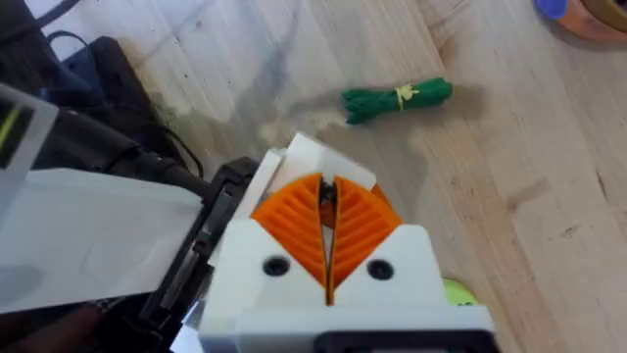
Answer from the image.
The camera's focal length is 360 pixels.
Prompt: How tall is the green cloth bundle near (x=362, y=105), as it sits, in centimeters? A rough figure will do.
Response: 3 cm

